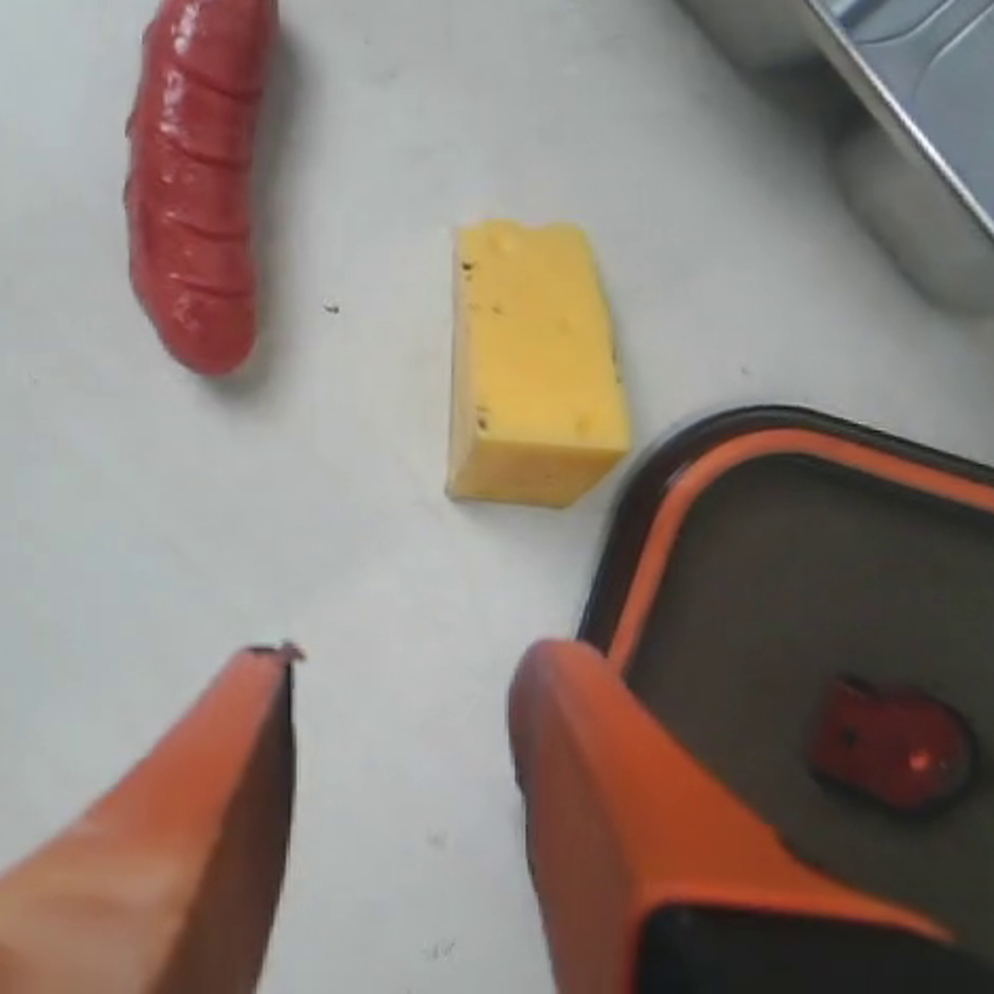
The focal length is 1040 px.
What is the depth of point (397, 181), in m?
0.26
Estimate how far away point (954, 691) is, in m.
0.28
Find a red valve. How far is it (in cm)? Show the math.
Pixel: (886, 747)
Opposite edges: (876, 803), (915, 688)
Apparent span = sqrt((915 - 876)^2 + (803 - 688)^2) = 121 px
Physical span ≈ 3.2 cm
Depth = focal length * physical span / apparent span = 1040 * 3.2 / 121 = 27.5 cm
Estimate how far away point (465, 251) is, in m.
0.25
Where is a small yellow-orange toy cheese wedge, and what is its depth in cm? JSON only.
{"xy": [537, 359], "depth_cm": 23.4}
